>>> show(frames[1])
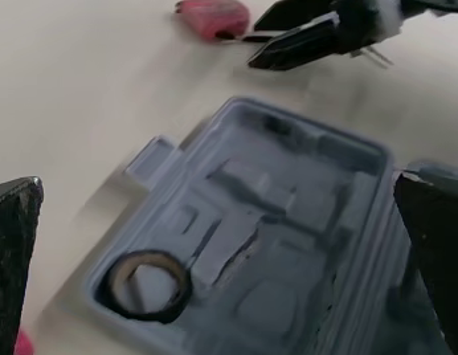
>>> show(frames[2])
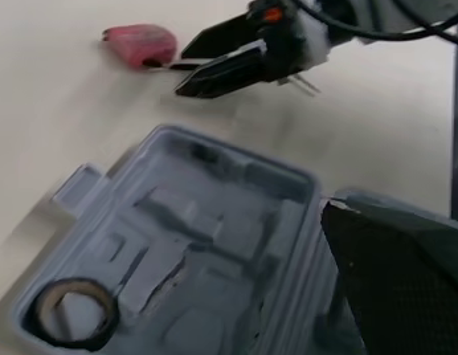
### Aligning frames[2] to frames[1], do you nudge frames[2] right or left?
Right

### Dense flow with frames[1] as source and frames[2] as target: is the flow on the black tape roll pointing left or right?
Left

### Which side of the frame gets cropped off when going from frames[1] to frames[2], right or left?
Left

